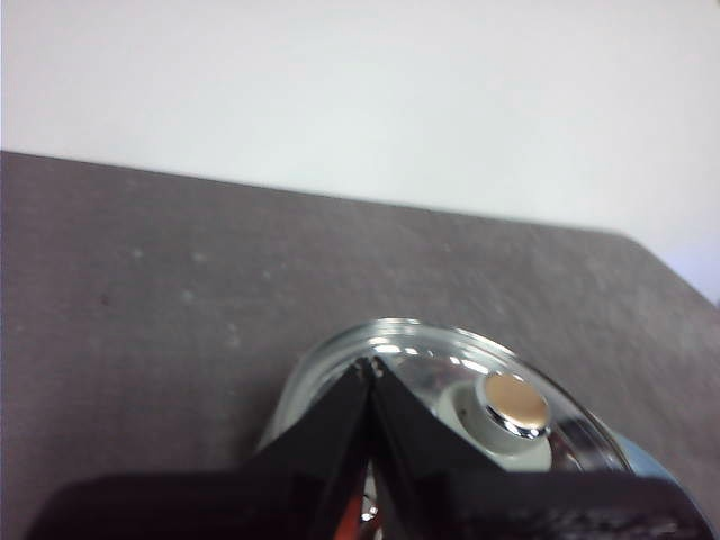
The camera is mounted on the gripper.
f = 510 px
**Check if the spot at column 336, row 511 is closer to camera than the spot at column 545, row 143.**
yes

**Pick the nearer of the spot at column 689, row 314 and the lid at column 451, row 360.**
Going with the lid at column 451, row 360.

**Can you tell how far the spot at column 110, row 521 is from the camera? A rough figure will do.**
Depth: 2 inches.

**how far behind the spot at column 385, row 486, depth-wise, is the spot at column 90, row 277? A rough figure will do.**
The spot at column 90, row 277 is farther by 17 inches.

